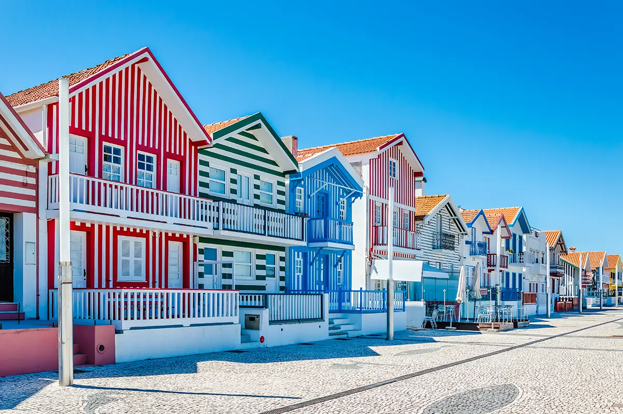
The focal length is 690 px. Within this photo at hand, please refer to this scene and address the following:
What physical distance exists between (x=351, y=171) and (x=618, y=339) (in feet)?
38.7

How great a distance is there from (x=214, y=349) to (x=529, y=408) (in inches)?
362

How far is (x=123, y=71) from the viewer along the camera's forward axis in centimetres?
1886

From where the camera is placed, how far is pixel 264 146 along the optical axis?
78.2ft

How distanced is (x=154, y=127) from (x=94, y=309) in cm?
656

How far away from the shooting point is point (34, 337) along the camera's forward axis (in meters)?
13.0

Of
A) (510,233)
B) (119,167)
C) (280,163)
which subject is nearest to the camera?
(119,167)

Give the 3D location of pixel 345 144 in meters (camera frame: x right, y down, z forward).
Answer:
(1.65, -3.03, 33.16)

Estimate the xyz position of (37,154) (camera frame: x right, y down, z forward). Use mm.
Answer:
(-6418, -1221, 16031)

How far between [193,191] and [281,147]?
171 inches

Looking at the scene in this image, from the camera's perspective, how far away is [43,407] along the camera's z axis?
953 centimetres

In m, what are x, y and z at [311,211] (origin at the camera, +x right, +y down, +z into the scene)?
(-0.01, 0.17, 26.64)

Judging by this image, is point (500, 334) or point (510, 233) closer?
point (500, 334)

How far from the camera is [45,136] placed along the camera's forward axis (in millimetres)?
16672

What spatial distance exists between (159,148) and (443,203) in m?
21.6

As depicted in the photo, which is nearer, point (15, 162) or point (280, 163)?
point (15, 162)

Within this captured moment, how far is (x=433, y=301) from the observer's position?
32.9m

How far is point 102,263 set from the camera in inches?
696

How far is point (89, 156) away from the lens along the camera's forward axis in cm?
1762

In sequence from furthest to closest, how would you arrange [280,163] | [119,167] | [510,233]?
[510,233] > [280,163] > [119,167]

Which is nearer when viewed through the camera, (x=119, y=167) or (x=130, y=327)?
(x=130, y=327)

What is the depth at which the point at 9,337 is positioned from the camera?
41.4 ft

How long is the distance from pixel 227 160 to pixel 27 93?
627 cm
